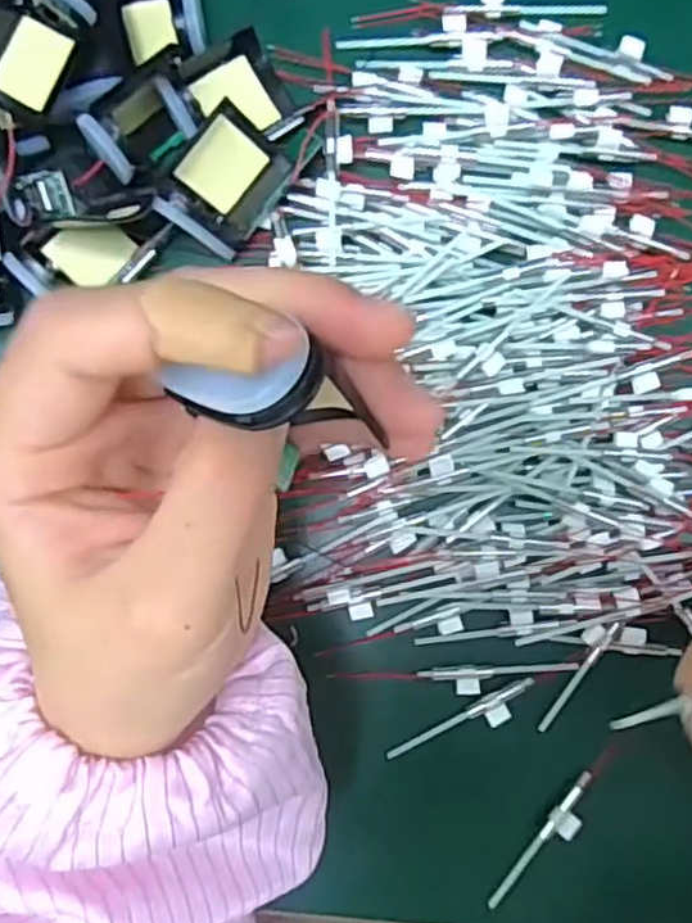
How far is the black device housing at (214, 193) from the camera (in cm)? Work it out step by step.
Opposite edges: (260, 134), (184, 233)
Real size ≈ 4.3 cm
Size in pixels = √((260 - 184)² + (233 - 134)²) = 125 px
Focal length ≈ 810 px
Depth = focal length × real size / size in pixels = 810 × 4.3 / 125 = 27.9 cm
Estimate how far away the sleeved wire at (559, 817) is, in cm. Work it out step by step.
Opposite edges: (616, 750), (495, 911)
Real size ≈ 7.5 cm
Size in pixels = √((616 - 495)² + (911 - 750)²) = 201 px
Depth = focal length × real size / size in pixels = 810 × 7.5 / 201 = 30.2 cm
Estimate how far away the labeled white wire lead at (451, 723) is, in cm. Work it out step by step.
Opposite edges: (387, 753), (525, 691)
Real size ≈ 5.6 cm
Size in pixels = √((525 - 387)² + (753 - 691)²) = 151 px
Depth = focal length × real size / size in pixels = 810 × 5.6 / 151 = 30.0 cm
